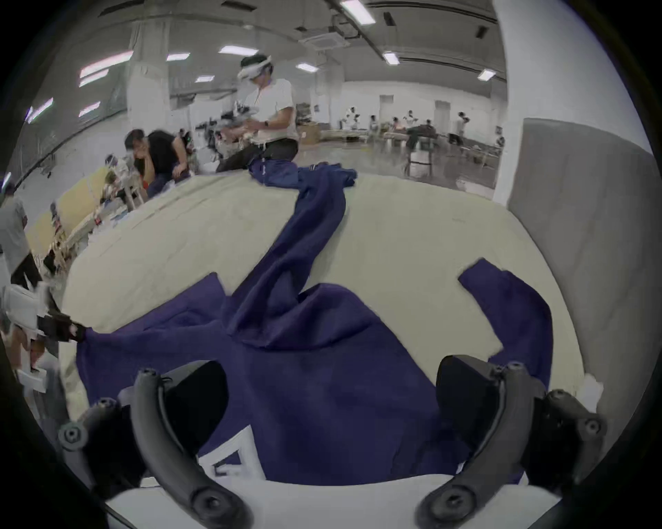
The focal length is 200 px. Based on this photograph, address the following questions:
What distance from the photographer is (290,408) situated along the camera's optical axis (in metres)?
0.146

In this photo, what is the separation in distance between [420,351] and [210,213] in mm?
611

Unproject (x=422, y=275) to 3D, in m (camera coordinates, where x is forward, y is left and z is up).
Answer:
(0.274, -0.138, -0.016)

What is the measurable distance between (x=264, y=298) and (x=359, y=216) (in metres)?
0.287

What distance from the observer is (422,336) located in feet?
0.652

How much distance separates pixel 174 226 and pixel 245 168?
88.8 centimetres

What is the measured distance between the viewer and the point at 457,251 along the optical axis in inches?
12.54

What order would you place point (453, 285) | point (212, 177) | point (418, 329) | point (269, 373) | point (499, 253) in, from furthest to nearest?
point (212, 177) > point (499, 253) > point (453, 285) > point (418, 329) > point (269, 373)

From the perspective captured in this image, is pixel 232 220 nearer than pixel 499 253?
No

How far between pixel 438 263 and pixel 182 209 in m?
0.808

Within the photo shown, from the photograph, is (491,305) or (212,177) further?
(212,177)

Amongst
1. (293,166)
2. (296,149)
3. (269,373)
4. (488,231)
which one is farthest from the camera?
(296,149)

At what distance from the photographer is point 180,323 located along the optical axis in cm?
21.6

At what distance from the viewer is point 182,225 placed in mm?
462

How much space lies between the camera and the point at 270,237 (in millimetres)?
371

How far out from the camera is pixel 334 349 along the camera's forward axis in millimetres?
195

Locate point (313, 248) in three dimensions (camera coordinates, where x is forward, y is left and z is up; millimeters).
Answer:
(318, 28, 26)

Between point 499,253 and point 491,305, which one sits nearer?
point 491,305

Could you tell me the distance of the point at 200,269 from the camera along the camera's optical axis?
30.3cm

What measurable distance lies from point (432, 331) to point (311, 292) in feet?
0.522

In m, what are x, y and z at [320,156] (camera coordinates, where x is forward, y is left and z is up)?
(4.181, 0.243, 2.562)

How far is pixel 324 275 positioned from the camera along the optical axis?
283 millimetres

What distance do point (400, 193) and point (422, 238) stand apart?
26.7cm
